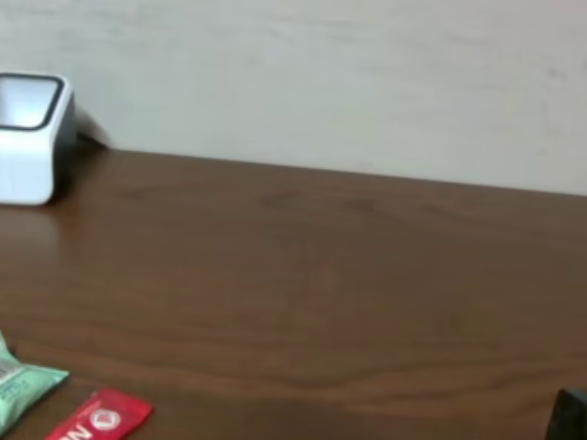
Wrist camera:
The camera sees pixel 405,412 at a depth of 322 millimeters.
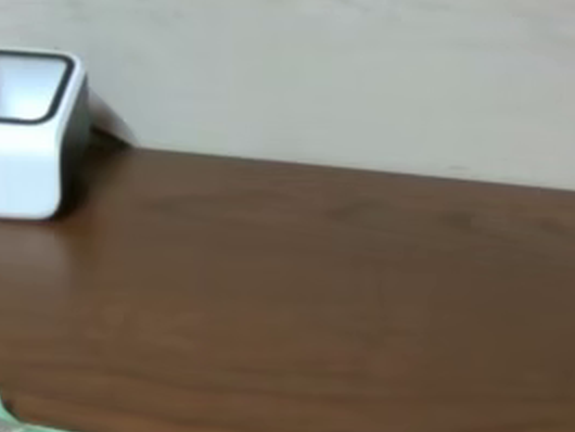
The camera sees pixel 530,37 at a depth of 539 millimeters.
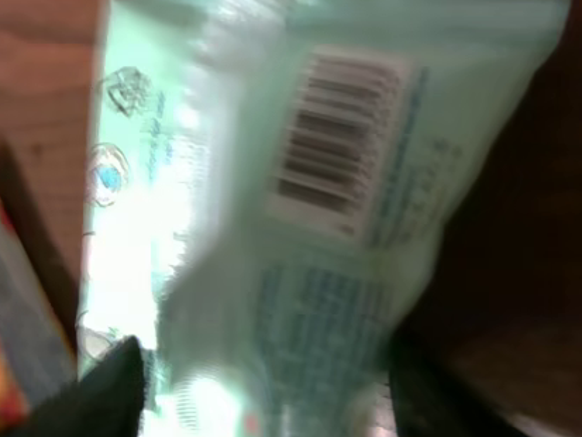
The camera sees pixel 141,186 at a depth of 86 millimeters.
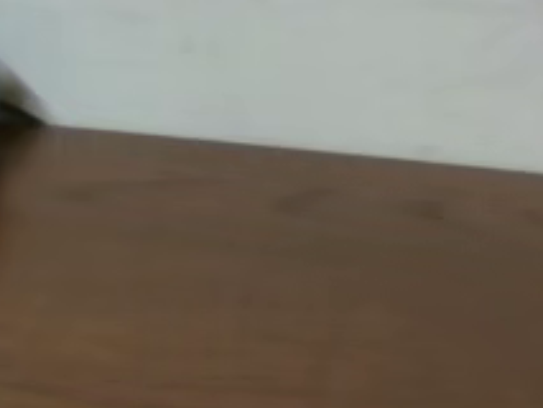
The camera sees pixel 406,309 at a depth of 441 millimeters.
